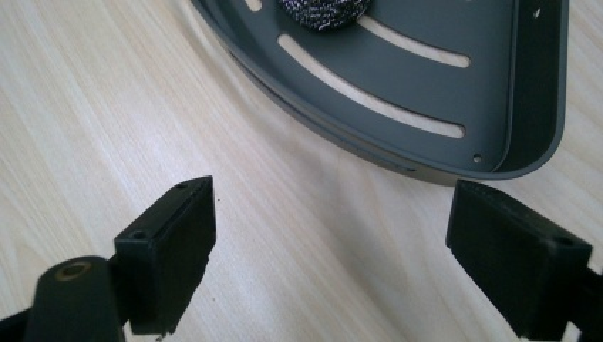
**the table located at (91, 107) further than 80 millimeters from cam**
Yes

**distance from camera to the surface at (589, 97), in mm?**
165 millimeters

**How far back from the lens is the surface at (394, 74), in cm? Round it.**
17 centimeters

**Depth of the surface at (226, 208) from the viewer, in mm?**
173 millimeters

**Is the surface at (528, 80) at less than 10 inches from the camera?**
Yes

